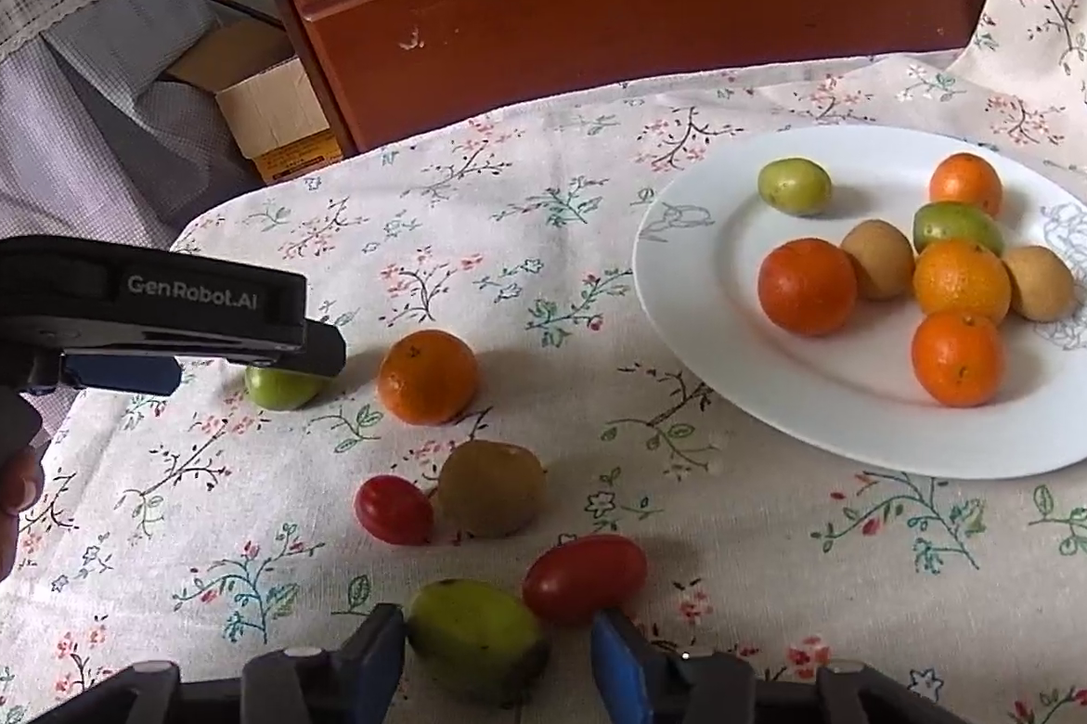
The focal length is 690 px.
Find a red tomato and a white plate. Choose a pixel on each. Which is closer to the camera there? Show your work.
Red tomato: pixel (393, 510), depth ≈ 19.9 cm
White plate: pixel (1079, 381), depth ≈ 15.7 cm
Comparison: 15.7 < 19.9
Closer: white plate
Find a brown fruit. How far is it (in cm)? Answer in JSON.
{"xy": [877, 247], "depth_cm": 19.4}
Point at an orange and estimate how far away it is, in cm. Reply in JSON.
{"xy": [806, 280], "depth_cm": 19.2}
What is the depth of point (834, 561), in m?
0.162
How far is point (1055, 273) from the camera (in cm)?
16.6
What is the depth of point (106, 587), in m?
0.232
